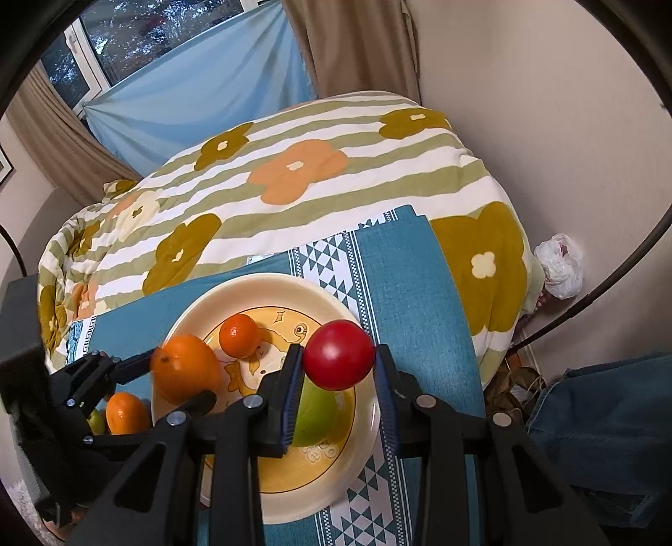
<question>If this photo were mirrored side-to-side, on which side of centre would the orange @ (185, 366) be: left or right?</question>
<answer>right</answer>
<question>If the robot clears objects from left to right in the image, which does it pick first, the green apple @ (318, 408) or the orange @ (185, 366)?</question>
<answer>the orange</answer>
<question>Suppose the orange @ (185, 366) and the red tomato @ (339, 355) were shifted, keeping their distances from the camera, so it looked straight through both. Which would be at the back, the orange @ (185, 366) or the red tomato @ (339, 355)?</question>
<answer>the orange</answer>
